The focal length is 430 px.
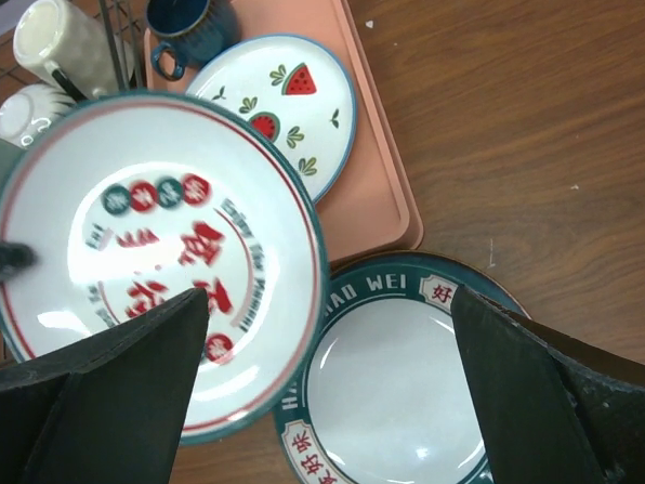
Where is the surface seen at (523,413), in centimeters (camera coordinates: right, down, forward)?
(4.5, 3.8, 9.3)

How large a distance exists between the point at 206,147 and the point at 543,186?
0.263m

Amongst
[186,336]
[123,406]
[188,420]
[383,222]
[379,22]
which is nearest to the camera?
[123,406]

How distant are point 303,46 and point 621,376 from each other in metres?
0.405

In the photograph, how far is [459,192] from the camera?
36.1cm

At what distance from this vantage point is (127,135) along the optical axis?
0.239m

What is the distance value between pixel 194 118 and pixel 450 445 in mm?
278

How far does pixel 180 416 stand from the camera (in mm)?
123

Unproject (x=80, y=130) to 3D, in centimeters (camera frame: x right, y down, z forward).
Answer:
(-13.3, -6.1, 23.6)

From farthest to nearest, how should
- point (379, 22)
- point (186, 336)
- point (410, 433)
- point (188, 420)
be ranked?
point (379, 22), point (410, 433), point (188, 420), point (186, 336)

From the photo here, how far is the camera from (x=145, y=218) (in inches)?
9.93

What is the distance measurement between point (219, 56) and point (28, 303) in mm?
298

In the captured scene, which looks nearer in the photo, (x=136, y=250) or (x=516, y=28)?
(x=136, y=250)

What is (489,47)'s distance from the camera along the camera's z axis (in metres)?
0.377

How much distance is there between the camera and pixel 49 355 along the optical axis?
8.6 cm

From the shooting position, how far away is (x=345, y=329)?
0.352m

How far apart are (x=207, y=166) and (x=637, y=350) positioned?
31.6 centimetres

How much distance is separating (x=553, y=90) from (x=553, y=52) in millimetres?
35

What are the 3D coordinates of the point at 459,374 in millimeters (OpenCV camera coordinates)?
(102, 98, 312)

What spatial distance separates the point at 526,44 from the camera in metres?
0.365

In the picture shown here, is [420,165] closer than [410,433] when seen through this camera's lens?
No

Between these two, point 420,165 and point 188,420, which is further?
point 420,165

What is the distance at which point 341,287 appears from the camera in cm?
34.9
